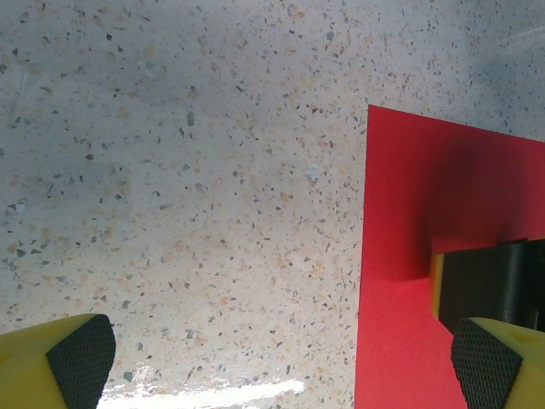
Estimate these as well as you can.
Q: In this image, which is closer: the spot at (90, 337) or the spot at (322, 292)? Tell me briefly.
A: the spot at (90, 337)
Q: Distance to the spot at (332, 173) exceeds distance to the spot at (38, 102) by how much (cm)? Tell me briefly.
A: Something like 5.7 centimeters.
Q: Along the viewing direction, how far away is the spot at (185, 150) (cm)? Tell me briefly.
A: 14.8 centimeters from the camera.
